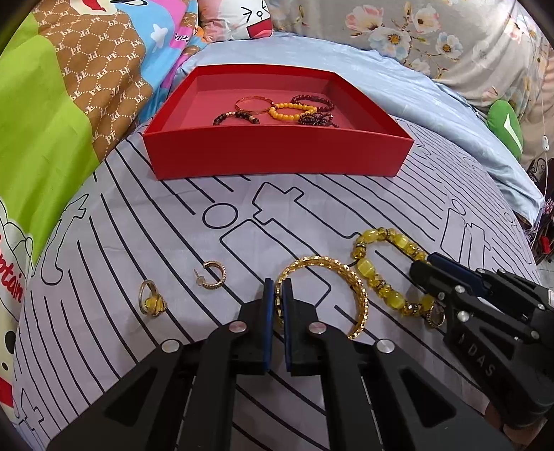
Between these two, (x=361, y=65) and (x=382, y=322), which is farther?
(x=361, y=65)

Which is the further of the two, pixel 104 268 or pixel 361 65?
pixel 361 65

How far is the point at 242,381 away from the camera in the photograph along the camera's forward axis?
94 mm

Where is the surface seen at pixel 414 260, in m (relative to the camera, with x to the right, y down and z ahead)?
(0.111, 0.028, 0.150)

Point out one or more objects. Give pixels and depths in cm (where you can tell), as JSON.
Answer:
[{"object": "green cushion", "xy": [506, 127]}, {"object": "colourful cartoon quilt", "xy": [46, 120]}, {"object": "pale blue blanket", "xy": [420, 99], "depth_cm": 39.7}, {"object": "gold hoop earring", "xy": [213, 274]}, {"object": "red box", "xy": [278, 152], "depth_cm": 17.1}, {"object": "yellow stone", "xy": [152, 299], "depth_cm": 11.1}]

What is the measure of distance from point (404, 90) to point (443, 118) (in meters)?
0.13

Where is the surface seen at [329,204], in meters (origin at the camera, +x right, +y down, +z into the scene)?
(0.043, -0.017, 0.175)

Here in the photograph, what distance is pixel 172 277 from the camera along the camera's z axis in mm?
125

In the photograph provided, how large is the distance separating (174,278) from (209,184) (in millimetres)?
86

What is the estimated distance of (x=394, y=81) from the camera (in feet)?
1.48

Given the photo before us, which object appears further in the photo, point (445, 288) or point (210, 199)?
point (210, 199)

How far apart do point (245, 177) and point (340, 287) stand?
0.388 ft

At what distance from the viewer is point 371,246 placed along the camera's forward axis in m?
0.15

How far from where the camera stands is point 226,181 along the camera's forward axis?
18.1cm

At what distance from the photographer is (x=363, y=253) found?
0.15 meters

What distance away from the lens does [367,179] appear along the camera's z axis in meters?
0.20

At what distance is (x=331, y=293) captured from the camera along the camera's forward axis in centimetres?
13.1
